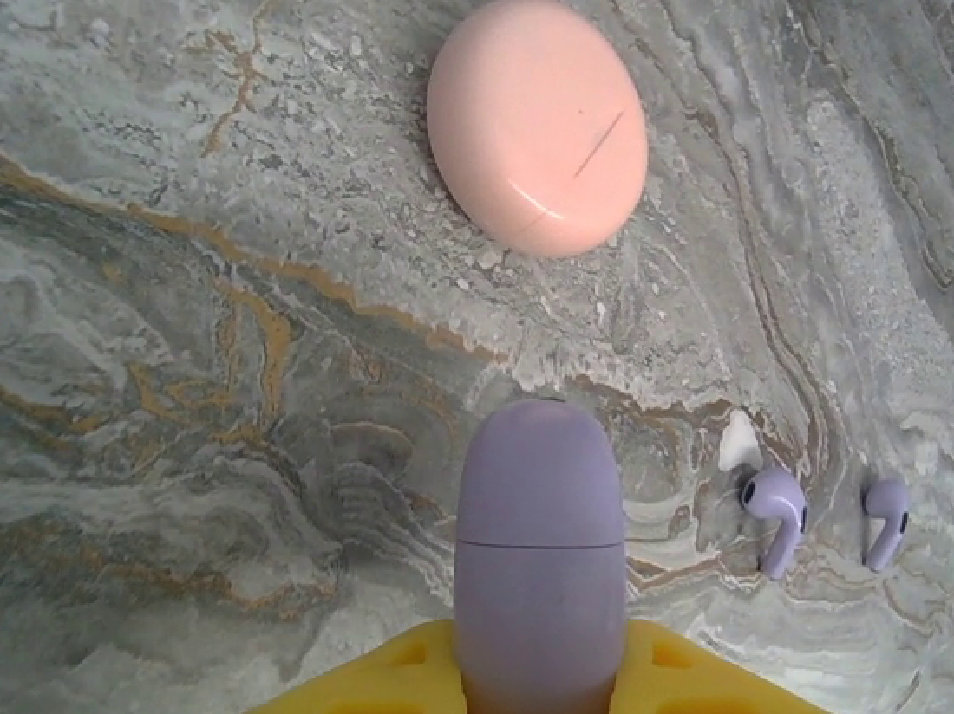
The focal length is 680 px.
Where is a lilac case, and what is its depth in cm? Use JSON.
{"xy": [538, 525], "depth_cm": 7.3}
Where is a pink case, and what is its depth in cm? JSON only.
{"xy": [536, 123], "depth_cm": 12.4}
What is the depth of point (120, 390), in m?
0.098
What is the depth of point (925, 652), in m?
0.273
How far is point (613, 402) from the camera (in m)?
0.163
